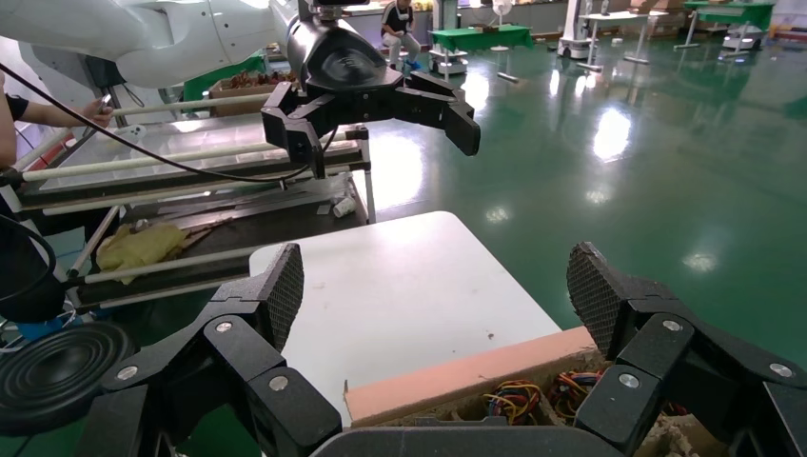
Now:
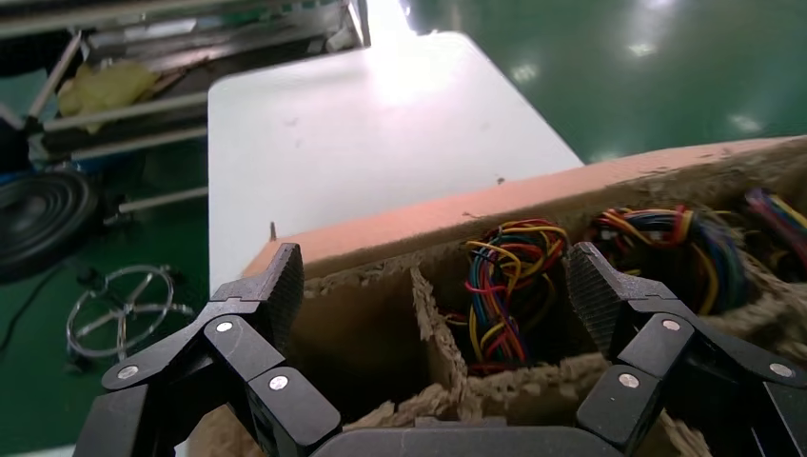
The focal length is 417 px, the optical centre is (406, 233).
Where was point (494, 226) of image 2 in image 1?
[498, 384]
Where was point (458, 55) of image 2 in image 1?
[449, 231]
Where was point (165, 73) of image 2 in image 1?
[193, 231]
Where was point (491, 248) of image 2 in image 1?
[498, 398]
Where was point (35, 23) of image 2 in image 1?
[108, 201]
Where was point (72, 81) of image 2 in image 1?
[111, 239]
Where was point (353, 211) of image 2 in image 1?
[375, 363]
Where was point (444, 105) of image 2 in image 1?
[441, 272]
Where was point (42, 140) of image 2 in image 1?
[77, 291]
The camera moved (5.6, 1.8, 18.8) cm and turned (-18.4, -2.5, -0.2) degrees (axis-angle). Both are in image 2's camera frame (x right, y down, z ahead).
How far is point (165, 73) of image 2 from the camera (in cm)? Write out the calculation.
In image 1: (193, 231)
Lens distortion: small
Corrected for the turn = (193, 231) rotated by (18.4, 2.5, 0.2) degrees = (205, 93)
Parallax in x = 205 - 165 = 40 px
Pixels from centre = 205 - 406 = -201 px
Depth = (focal length × move right - pixels from centre × move ahead) / parallax = (417 × 5.6 - (-201) × 18.8) / 40 = (2335.2 - (-3778.8)) / 40 = 6114 / 40 = 152.8 cm
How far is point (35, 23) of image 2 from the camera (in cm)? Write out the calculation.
In image 1: (108, 201)
Lens distortion: small
Corrected for the turn = (108, 201) rotated by (18.4, 2.5, 0.2) degrees = (113, 60)
Parallax in x = 113 - 35 = 78 px
Pixels from centre = 113 - 406 = -293 px
Depth = (focal length × move right - pixels from centre × move ahead) / parallax = (417 × 5.6 - (-293) × 18.8) / 78 = (2335.2 - (-5508.4)) / 78 = 7843.6 / 78 = 100.6 cm
